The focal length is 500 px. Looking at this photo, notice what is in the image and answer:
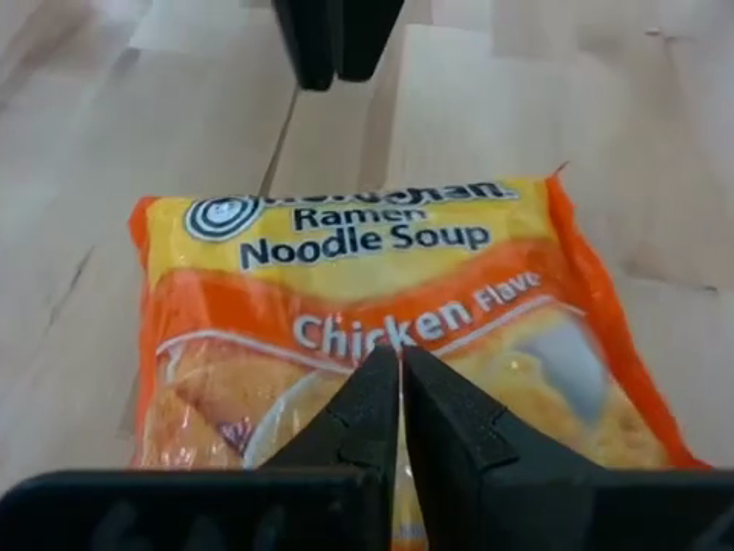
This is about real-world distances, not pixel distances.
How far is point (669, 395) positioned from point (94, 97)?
0.25 m

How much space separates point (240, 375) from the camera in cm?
11.4

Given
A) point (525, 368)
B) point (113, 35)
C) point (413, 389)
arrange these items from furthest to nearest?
1. point (113, 35)
2. point (525, 368)
3. point (413, 389)

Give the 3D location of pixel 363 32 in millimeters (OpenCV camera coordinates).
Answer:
(-1, -71, 146)

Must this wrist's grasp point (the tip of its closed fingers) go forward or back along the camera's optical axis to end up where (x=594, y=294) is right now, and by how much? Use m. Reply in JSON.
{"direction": "forward", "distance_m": 0.030}

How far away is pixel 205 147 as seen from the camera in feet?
0.65

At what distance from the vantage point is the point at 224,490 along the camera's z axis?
0.04m

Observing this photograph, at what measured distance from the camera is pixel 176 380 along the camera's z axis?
4.48 inches

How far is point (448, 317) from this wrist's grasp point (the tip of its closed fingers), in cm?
2.1

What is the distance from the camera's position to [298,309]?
12.3cm

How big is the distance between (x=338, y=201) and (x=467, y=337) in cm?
5.3

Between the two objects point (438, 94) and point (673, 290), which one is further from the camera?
point (438, 94)

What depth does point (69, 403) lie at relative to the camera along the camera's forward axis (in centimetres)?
14.0

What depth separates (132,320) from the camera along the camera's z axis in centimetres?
15.6

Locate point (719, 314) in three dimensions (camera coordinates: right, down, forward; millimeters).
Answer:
(119, 13, 169)

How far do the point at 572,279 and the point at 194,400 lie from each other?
0.339 ft

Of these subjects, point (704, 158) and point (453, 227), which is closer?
point (453, 227)

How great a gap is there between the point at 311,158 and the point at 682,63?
19.3 centimetres

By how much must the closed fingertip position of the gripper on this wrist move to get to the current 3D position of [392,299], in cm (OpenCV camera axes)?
(-0.1, -1.4, 1.6)

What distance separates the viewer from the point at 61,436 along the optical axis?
0.443 feet

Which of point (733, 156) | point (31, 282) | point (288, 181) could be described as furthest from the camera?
point (733, 156)

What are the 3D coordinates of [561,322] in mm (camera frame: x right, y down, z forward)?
(49, 12, 125)

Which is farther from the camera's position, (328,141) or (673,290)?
(328,141)

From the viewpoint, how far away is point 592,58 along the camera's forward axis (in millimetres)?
245

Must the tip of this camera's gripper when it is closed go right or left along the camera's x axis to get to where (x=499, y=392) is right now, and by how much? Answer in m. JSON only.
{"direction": "right", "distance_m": 0.023}

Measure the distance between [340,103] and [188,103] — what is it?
0.215 ft

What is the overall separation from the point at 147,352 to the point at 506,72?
0.661ft
